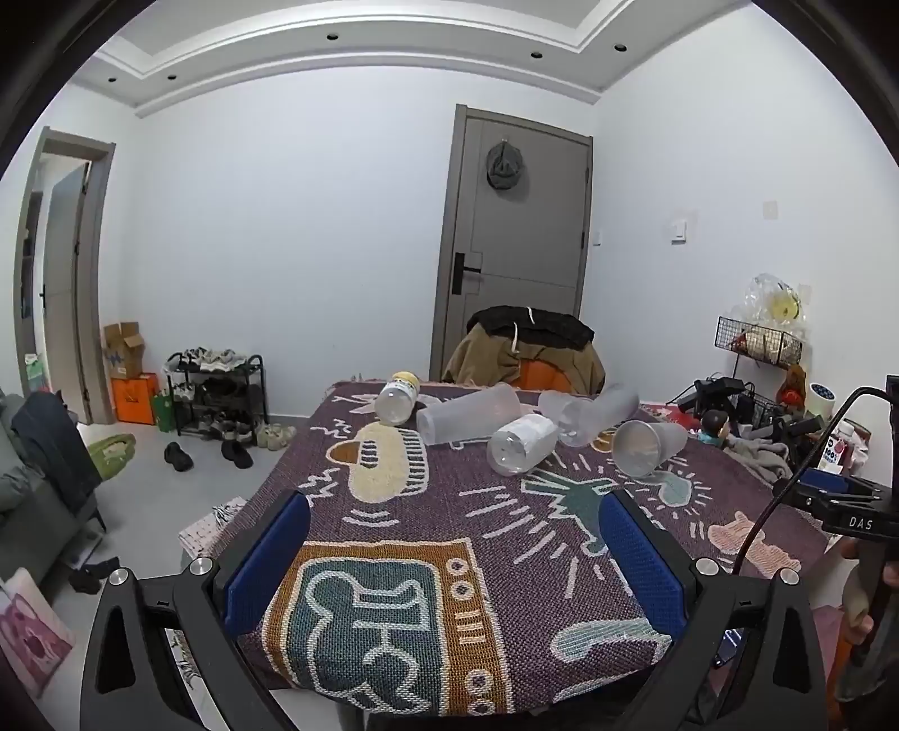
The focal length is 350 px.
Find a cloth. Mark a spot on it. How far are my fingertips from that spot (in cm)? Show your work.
Where the fingertips would meet: at (451, 481), depth ≈ 13.1 cm
Cloth: at (485, 359), depth ≈ 132.6 cm
Ahead = object depth − fingertip depth = 132.6 − 13.1 = 119.5 cm
Right of the fingertips ≈ 12.6 cm
Down from the fingertips ≈ -15.7 cm
Total distance = √(ahead² + right² + down²) = √(119.5² + 12.6² + (-15.7)²) = 121.2 cm
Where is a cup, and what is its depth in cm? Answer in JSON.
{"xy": [641, 445], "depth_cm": 46.5}
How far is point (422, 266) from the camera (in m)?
1.86
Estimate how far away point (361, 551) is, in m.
0.30
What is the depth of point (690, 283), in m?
1.08
